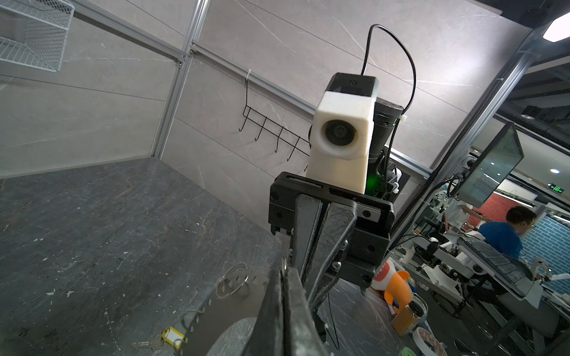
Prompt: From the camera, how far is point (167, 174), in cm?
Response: 80.6 cm

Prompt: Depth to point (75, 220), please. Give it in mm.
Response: 471 mm

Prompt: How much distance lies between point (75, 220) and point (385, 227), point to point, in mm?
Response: 658 mm

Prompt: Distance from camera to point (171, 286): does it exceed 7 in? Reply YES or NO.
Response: YES

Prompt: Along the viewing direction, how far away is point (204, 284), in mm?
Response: 488 mm

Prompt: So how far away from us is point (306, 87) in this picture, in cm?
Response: 73.7 cm

